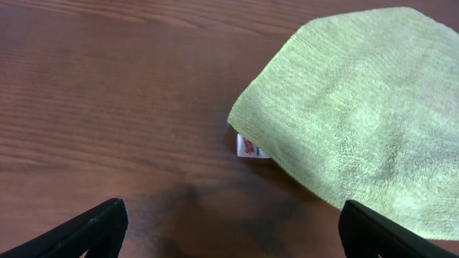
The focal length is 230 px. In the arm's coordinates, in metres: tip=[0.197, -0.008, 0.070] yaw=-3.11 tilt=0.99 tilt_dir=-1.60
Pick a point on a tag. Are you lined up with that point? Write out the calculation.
Tag: at (249, 150)
Spot straight below the gripper: (218, 234)
Gap right in the picture ≈ 0.024 m
Gap up in the picture ≈ 0.067 m
Picture right, in the arm's axes = (cos(yaw), sin(yaw)) = (cos(-3.11), sin(-3.11)) = (-1.000, -0.032)
Picture up, in the arm's axes = (-sin(yaw), cos(yaw)) = (0.032, -1.000)
Move = gap right · picture right + gap up · picture up = 0.024 · (-1.000, -0.032) + 0.067 · (0.032, -1.000) = (-0.022, -0.068) m
Target = tip + move = (0.197, -0.008) + (-0.022, -0.068) = (0.175, -0.076) m
Length of the move = √((-0.022)² + (-0.068)²) = 0.071 m
Lined up (within 0.02 m)? 0.071 ≥ 0.02, so no
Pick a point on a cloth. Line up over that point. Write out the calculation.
Cloth: at (346, 110)
Spot straight below the gripper: (218, 234)
Gap right in the picture ≈ 0.114 m
Gap up in the picture ≈ 0.106 m
Picture right, in the arm's axes = (cos(yaw), sin(yaw)) = (cos(-3.11), sin(-3.11)) = (-1.000, -0.032)
Picture up, in the arm's axes = (-sin(yaw), cos(yaw)) = (0.032, -1.000)
Move = gap right · picture right + gap up · picture up = 0.114 · (-1.000, -0.032) + 0.106 · (0.032, -1.000) = (-0.111, -0.110) m
Target = tip + move = (0.197, -0.008) + (-0.111, -0.110) = (0.086, -0.118) m
Length of the move = √((-0.111)² + (-0.110)²) = 0.156 m
Lined up to begin with (within 0.02 m)? 0.156 ≥ 0.02, so no
